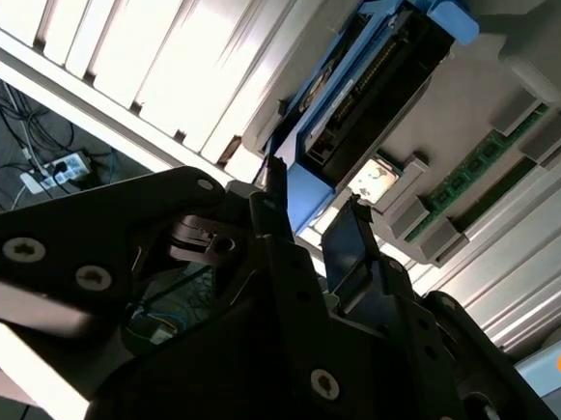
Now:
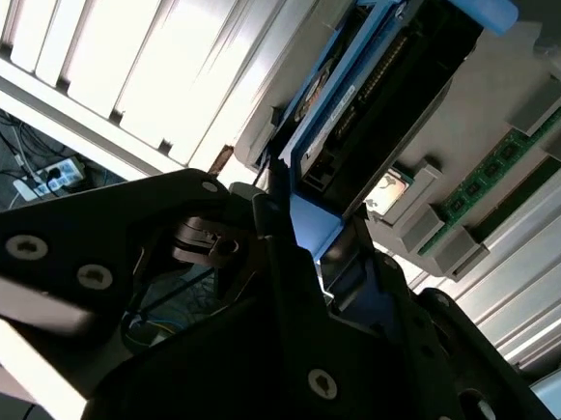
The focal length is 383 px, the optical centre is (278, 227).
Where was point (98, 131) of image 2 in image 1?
[119, 120]
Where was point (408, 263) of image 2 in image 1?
[398, 251]
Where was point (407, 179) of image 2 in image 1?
[398, 171]
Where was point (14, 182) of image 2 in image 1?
[22, 175]
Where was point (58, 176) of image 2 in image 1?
[64, 170]
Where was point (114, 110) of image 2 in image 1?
[134, 102]
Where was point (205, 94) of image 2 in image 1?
[217, 89]
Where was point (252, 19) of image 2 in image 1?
[261, 23]
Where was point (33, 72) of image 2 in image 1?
[63, 65]
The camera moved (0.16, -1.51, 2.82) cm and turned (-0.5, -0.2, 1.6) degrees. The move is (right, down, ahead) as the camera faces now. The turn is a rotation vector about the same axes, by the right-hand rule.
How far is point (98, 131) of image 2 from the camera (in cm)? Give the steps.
In image 1: (119, 120)
Lens distortion: small
With the camera's turn undone = (119, 120) rotated by (0.5, 0.2, -1.6) degrees = (117, 121)
Parallax in x = 117 - 98 = 19 px
Pixels from centre = 117 - 278 = -161 px
Depth = (focal length * move right - pixels from centre * move ahead) / parallax = (383 * 0.16 - (-161) * 2.82) / 19 = (61.28 - (-454.02)) / 19 = 515.3 / 19 = 27.1 cm
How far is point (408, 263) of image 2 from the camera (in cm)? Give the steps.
In image 1: (398, 251)
Lens distortion: small
With the camera's turn undone = (398, 251) rotated by (0.5, 0.2, -1.6) degrees = (400, 244)
Parallax in y = 244 - 263 = -19 px
Pixels from centre = 244 - 227 = 17 px
Depth = (focal length * move down - pixels from centre * move ahead) / parallax = (383 * (-1.51) - 17 * 2.82) / (-19) = (-578.33 - 47.94) / (-19) = -626.27 / (-19) = 33.0 cm
